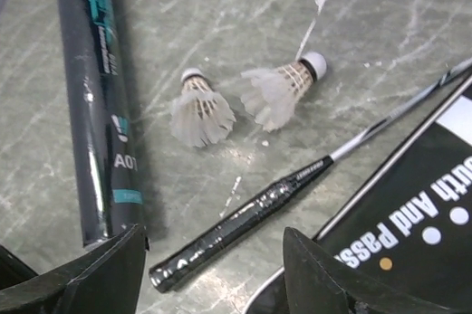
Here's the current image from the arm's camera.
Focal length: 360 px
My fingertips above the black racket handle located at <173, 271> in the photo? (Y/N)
Y.
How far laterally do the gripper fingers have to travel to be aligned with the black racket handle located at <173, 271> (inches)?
Estimate: 1.8 inches to the left.
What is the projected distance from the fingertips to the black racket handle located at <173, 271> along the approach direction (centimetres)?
8.0 centimetres from the fingertips.
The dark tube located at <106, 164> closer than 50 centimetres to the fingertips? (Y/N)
Y.
